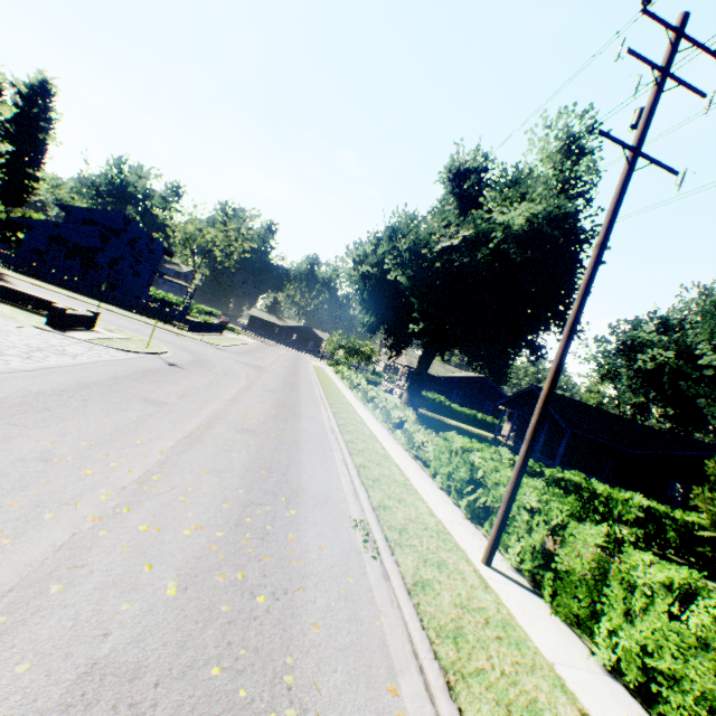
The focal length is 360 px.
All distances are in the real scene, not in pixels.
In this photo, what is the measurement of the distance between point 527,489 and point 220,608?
668 cm

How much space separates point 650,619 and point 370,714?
163 inches

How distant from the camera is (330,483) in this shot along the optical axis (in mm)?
8945

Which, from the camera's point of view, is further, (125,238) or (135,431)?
(125,238)

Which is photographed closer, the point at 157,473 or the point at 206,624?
the point at 206,624

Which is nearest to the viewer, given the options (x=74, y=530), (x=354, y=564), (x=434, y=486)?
(x=74, y=530)

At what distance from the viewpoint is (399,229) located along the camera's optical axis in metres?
22.6

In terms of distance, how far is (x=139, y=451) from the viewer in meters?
6.98

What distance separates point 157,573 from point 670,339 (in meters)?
41.1

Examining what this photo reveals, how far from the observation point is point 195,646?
3.49m

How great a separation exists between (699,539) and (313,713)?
17915 millimetres

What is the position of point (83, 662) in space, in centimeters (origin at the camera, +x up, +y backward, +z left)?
(-254, -299, 229)

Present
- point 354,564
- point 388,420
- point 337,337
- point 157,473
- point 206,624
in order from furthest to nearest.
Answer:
point 337,337 > point 388,420 > point 157,473 > point 354,564 > point 206,624

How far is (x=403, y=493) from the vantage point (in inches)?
386

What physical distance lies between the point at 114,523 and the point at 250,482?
2.83 metres

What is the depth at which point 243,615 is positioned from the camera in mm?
4043

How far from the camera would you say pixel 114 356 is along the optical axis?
45.3 ft

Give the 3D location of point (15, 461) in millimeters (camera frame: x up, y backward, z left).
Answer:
(-1524, -5273, 5051)

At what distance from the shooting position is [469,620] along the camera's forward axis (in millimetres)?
5273

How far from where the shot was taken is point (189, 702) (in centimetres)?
299

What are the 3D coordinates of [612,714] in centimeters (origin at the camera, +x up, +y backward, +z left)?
(-442, -444, -316)

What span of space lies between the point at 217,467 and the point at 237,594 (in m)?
3.61

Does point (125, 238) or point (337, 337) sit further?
point (337, 337)
